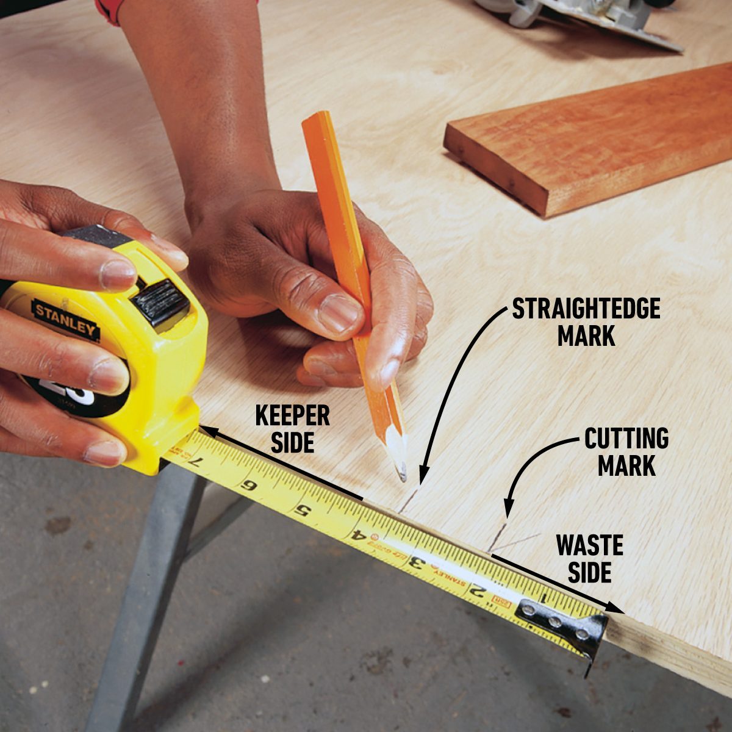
**Question:** which of the yellow tape measure seen at (398, 544) and pixel (428, 115) does the camera see from farther away
Tell me briefly.
**Answer:** Pixel (428, 115) is deeper.

**Question:** distance camera the orange carpenter pencil
Tell me briefly.
**Answer:** About 48.7 cm.

**Question:** i need the depth for pixel (451, 471)
Tell me briefly.
**Answer:** 47.9 cm, roughly.

**Question:** Give the depth of pixel (283, 495) relative to the camera. Tell me briefly.
**Answer:** Maybe 46.8 cm.

**Question:** 90 cm: is pixel (437, 565) farther than that from the camera? Answer yes or no.
**Answer:** no

**Question:** If I drew a straight line from the yellow tape measure seen at (398, 544) to the orange carpenter pencil seen at (352, 273), how long would it be? Tell me briefly.
**Answer:** Roughly 11.5 cm.

